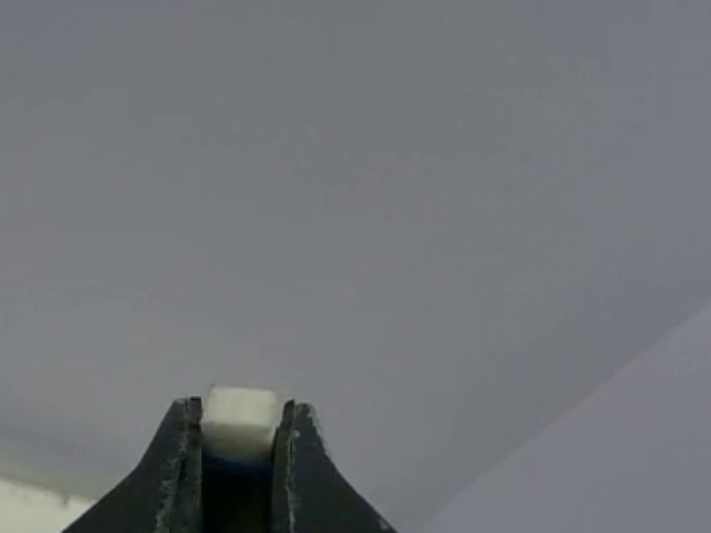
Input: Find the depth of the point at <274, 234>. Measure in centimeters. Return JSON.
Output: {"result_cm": 58.2}
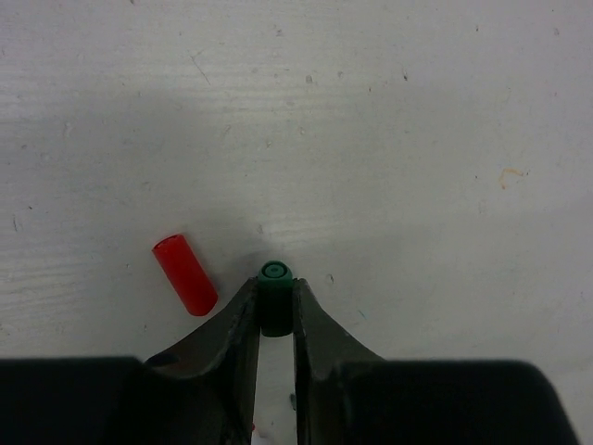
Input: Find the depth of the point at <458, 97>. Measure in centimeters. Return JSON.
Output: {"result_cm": 16.5}
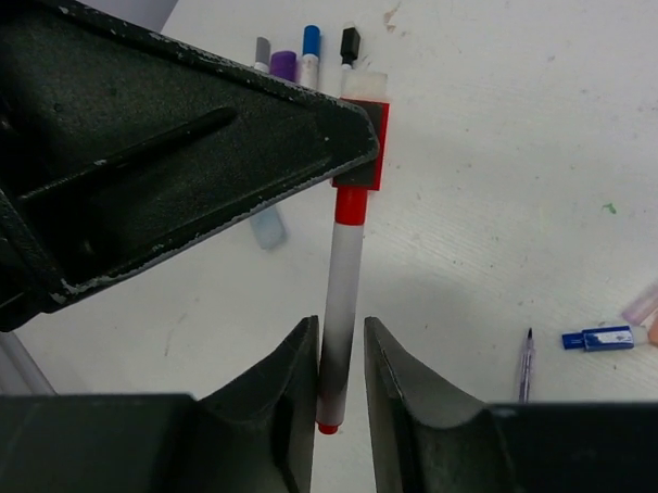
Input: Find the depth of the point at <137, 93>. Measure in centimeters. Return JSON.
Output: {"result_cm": 9.8}
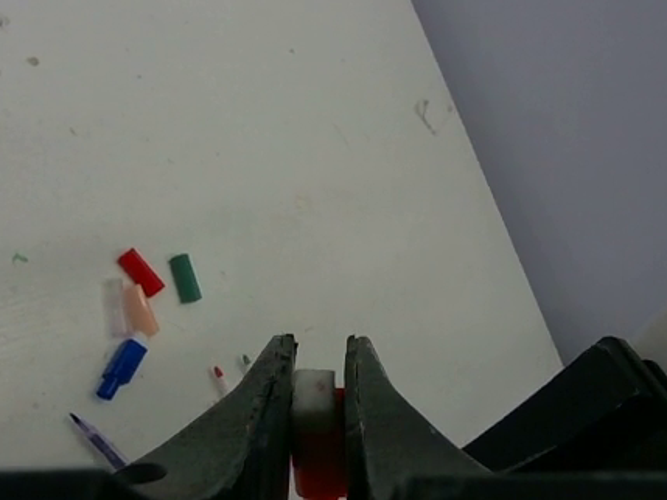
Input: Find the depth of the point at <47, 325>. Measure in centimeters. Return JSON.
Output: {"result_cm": 32.6}
